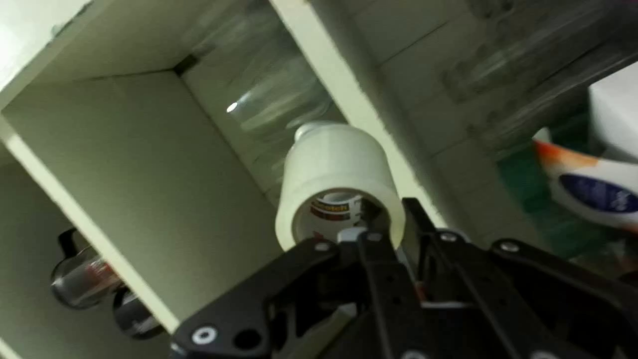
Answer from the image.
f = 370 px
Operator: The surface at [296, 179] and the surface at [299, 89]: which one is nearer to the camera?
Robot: the surface at [296, 179]
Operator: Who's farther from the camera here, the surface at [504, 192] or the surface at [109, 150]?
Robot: the surface at [504, 192]
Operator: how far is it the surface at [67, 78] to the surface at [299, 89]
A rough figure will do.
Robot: approximately 264 mm
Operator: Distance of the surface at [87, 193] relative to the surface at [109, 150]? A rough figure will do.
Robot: approximately 68 mm
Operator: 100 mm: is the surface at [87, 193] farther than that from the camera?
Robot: yes
